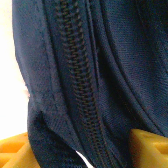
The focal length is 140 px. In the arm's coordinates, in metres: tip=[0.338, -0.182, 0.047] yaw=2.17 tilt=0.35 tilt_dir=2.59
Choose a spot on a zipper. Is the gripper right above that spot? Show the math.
Zipper: at (77, 80)
Going straight down, the gripper lands at: (88, 135)
Error right in the picture ≈ -0.012 m
Error up in the picture ≈ 0.046 m
Picture right, in the arm's axes = (cos(yaw), sin(yaw)) = (cos(2.17), sin(2.17)) = (-0.564, 0.826)
Picture up, in the arm's axes = (-sin(yaw), cos(yaw)) = (-0.826, -0.564)
Move = error right × picture right + error up × picture up = -0.012 × (-0.564, 0.826) + 0.046 × (-0.826, -0.564) = (-0.031, -0.036) m
New position = tip + move = (0.338, -0.182) + (-0.031, -0.036) = (0.307, -0.218) m
Length of the move = √((-0.031)² + (-0.036)²) = 0.048 m
Lined up (within 0.02 m)? 0.048 ≥ 0.02, so no
